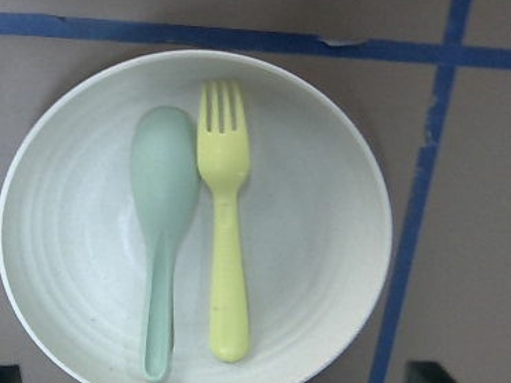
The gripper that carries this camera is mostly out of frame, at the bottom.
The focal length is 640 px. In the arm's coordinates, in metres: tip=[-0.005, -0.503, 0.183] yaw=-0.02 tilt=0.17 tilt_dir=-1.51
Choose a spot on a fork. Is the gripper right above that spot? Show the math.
Fork: at (223, 138)
Going straight down, the gripper lands at: (190, 170)
Error right in the picture ≈ 0.017 m
Error up in the picture ≈ 0.016 m
Picture right, in the arm's axes = (cos(yaw), sin(yaw)) = (cos(-0.02), sin(-0.02)) = (1.000, -0.020)
Picture up, in the arm's axes = (-sin(yaw), cos(yaw)) = (0.020, 1.000)
Move = error right · picture right + error up · picture up = 0.017 · (1.000, -0.020) + 0.016 · (0.020, 1.000) = (0.017, 0.016) m
Target = tip + move = (-0.005, -0.503) + (0.017, 0.016) = (0.012, -0.487) m
Length of the move = √(0.017² + 0.016²) = 0.023 m
Lined up (within 0.02 m)? 0.023 ≥ 0.02, so no
